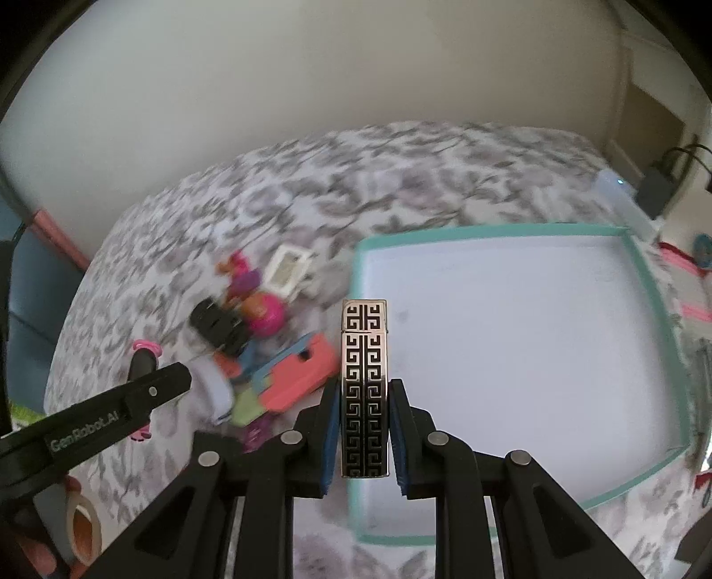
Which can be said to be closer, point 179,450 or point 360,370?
point 360,370

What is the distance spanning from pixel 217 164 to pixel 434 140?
1.561ft

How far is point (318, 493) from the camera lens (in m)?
0.064

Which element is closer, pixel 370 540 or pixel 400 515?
pixel 370 540

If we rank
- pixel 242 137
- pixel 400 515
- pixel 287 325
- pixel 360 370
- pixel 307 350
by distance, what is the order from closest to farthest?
pixel 360 370, pixel 400 515, pixel 307 350, pixel 287 325, pixel 242 137

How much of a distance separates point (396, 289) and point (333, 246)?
0.290ft

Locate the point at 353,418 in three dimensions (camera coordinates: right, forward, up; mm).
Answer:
(-3, 106, -42)

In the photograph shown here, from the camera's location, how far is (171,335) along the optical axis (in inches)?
10.99

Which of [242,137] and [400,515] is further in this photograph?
[242,137]

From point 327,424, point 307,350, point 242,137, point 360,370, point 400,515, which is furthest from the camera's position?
point 242,137

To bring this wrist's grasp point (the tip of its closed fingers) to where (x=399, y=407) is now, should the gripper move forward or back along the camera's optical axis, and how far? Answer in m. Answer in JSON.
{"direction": "back", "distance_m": 0.034}

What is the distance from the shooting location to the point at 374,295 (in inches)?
9.32

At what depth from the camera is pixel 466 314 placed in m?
0.209

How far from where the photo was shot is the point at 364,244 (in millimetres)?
233

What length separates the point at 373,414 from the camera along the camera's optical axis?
0.349 feet

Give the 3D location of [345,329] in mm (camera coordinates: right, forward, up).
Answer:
(-7, 119, -7)

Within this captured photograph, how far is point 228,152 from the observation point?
49.2 cm

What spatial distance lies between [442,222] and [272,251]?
19.0cm

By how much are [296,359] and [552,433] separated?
8.05 inches

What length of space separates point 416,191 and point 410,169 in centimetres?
3.4

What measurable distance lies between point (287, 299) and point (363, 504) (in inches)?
7.10

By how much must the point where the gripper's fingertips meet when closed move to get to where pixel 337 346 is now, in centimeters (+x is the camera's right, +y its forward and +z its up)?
(-2.1, 9.7, 1.0)

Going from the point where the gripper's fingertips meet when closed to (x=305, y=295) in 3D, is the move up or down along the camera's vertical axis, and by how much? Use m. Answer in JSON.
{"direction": "up", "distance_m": 0.054}

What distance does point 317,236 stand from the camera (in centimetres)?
29.2

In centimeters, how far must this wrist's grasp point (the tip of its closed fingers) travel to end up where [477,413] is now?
9.8

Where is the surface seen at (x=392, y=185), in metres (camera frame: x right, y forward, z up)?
(0.037, 0.300, 0.153)

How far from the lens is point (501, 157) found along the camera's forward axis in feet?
0.971
